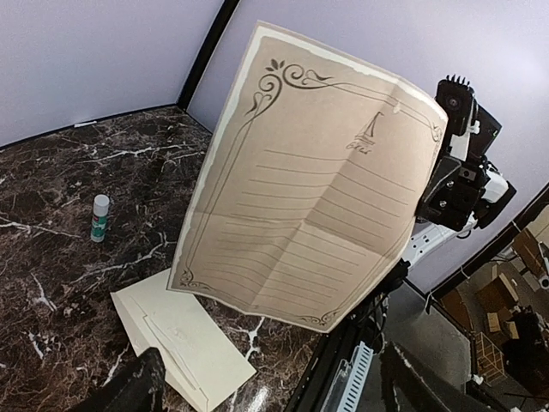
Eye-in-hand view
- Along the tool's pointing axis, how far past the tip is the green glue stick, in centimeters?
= 28.7
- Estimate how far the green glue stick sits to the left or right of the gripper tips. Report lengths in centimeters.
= left 24.4
